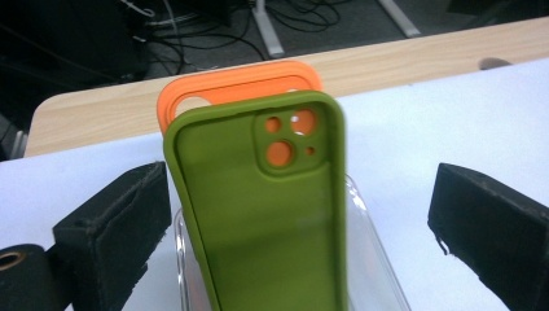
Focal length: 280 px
Input: How far back from the lens is pixel column 91, row 287?
Output: 5.9 cm.
Input: how far away is pixel column 501, row 122 from the camera in this shot
Output: Its depth is about 28.6 cm.
Input: Is pixel column 539, row 117 further back in the scene than pixel column 238, row 42? Return a boolean.
Output: false
Input: which one closer to camera, pixel column 512, row 127 or pixel column 174, row 57?
Output: Pixel column 512, row 127 is closest.
